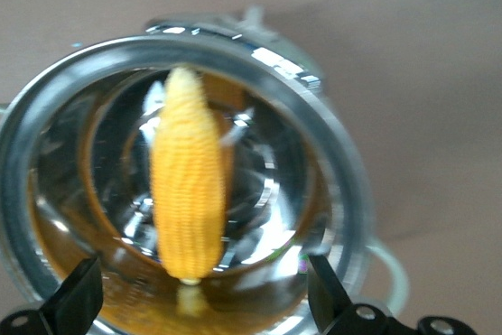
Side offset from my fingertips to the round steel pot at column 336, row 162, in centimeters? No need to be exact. 7 cm right, more or less.
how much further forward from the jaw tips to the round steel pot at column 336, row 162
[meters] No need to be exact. Looks like 0.02 m.
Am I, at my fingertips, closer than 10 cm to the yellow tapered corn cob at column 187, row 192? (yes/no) yes
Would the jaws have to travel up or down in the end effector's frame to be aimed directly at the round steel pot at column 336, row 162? Move the gripper up.
